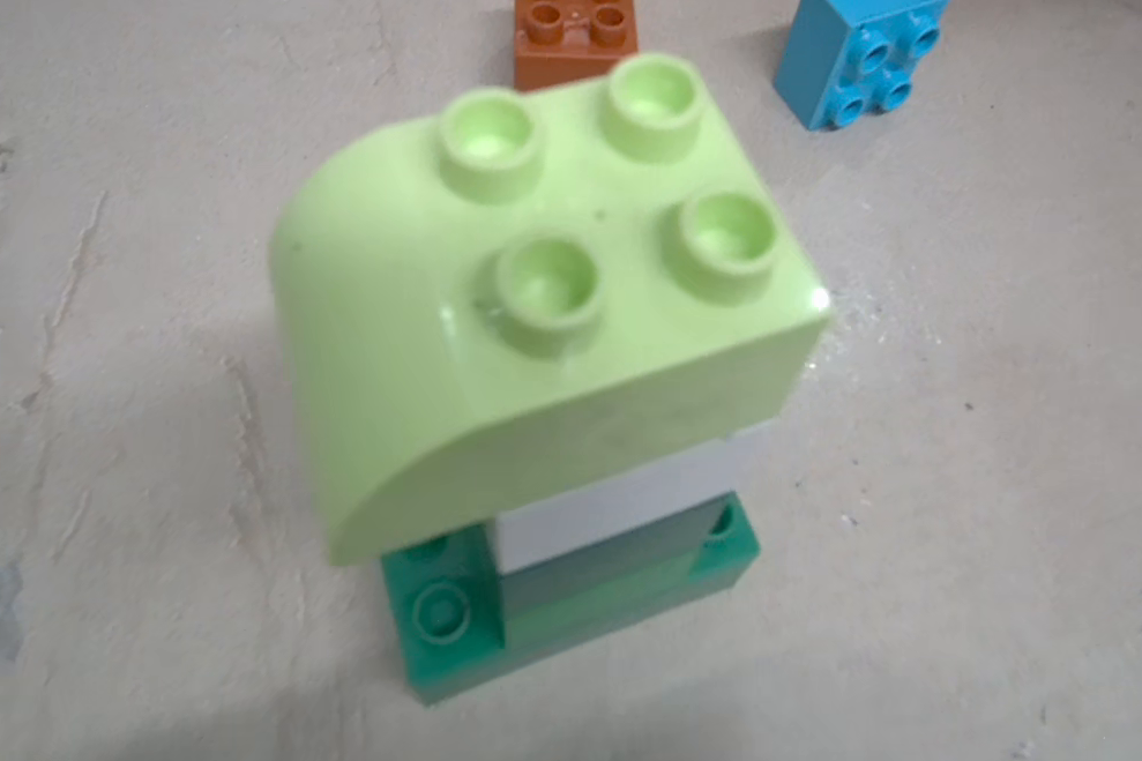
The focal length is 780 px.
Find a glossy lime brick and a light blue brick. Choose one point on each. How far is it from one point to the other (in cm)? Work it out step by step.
Glossy lime brick: at (551, 290), depth ≈ 6.8 cm
Light blue brick: at (867, 16), depth ≈ 18.0 cm
Gap in the image plane ≈ 10.0 cm
Depth gap = 18.0 − 6.8 = 11.2 cm
Straight-line distance = √(gap in the image plane² + depth gap²) = √(10.0² + 11.2²) = 15.0 cm
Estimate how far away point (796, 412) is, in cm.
16.1
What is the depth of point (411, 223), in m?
0.070
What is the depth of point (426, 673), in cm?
11.6
